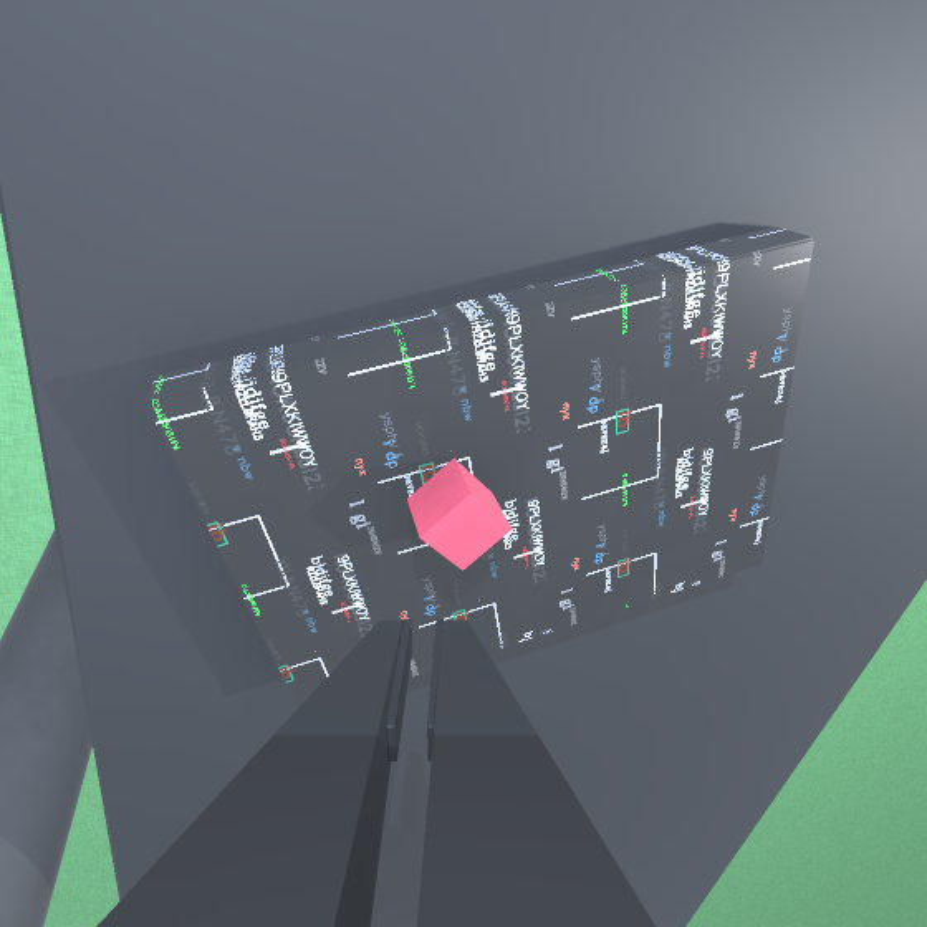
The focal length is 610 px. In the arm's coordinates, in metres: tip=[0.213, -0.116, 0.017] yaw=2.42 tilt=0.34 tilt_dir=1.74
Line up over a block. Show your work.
Block: pixel (457, 515)
Where the gripper would land: (364, 420)
Gap right in the image ≈ 0.028 m
Gap up in the image ≈ -0.030 m
Image right, in the arm's axes = (cos(yaw), sin(yaw)) = (cos(2.42), sin(2.42)) = (-0.751, 0.661)
Image up, in the arm's axes = (-sin(yaw), cos(yaw)) = (-0.661, -0.751)
Move = gap right × image right + gap up × image up = 0.028 × (-0.751, 0.661) + (-0.030) × (-0.661, -0.751) = (-0.001, 0.041) m
New position = tip + move = (0.213, -0.116) + (-0.001, 0.041) = (0.212, -0.075) m
Length of the move = √((-0.001)² + 0.041²) = 0.041 m
Lined up before the move (within 0.02 m)? 0.041 ≥ 0.02, so no
